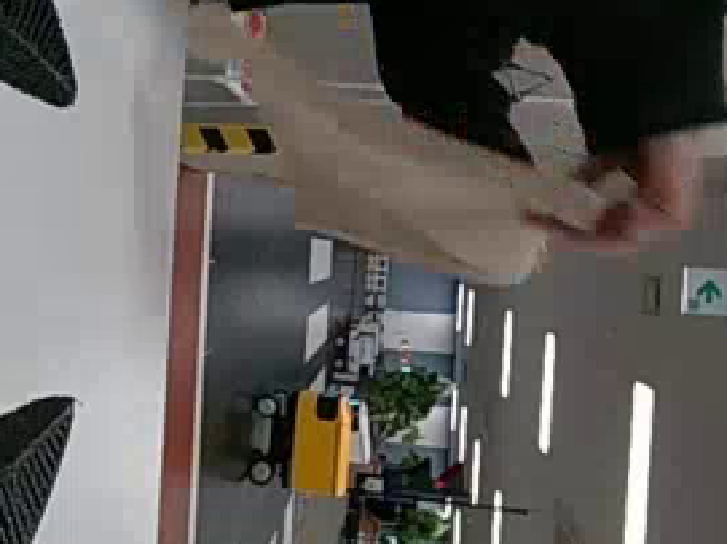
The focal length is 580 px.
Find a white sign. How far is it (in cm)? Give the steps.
Position in the image: (706, 285)
Endpoints: (709, 269), (709, 314)
Size in the image = 314 - 269 = 45 px
Actual size ≈ 22.0 cm
Distance from the camera = focal length × actual size / size in the image = 580 × 22.0 / 45 = 283.6 cm
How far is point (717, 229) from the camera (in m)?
3.025
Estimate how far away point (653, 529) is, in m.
3.580
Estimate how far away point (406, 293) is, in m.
11.458
